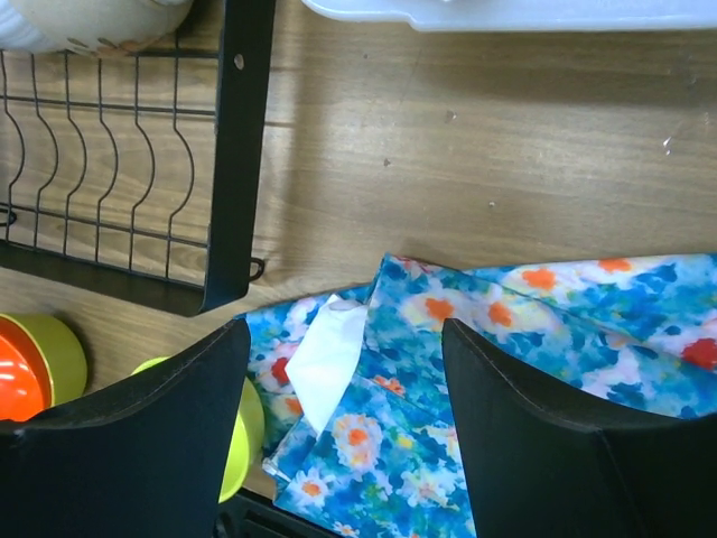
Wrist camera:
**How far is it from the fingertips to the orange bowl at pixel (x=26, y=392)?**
About 34.1 cm.

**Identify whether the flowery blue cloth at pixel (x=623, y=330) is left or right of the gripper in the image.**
Right.

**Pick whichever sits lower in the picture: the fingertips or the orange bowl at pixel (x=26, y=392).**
The orange bowl at pixel (x=26, y=392).

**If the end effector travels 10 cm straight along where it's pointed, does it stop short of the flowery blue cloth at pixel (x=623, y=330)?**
No.

